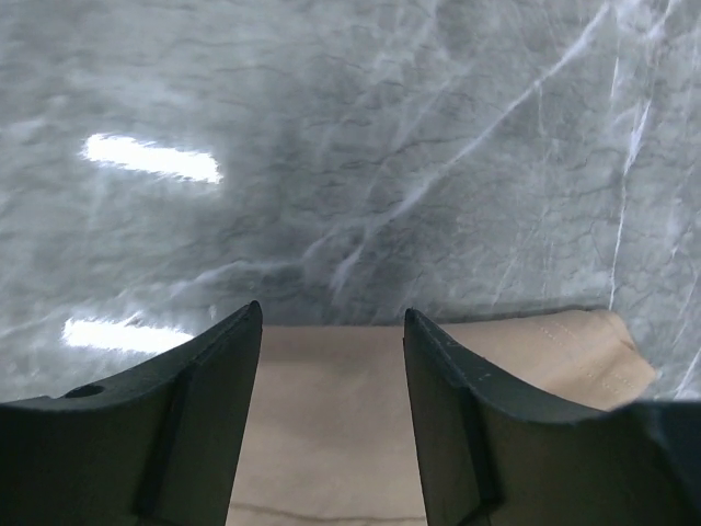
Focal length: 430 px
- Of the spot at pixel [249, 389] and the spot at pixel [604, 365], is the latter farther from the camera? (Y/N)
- Y
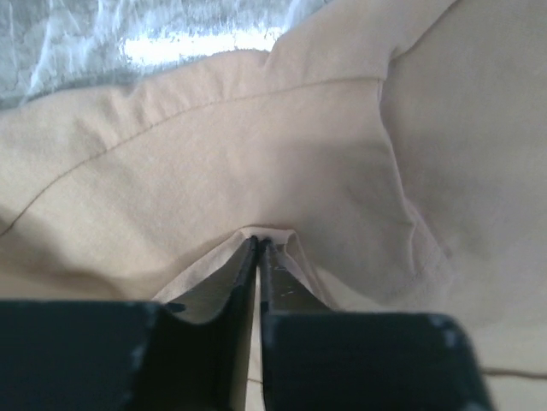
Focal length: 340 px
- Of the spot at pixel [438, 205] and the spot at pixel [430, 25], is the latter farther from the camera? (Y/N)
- N
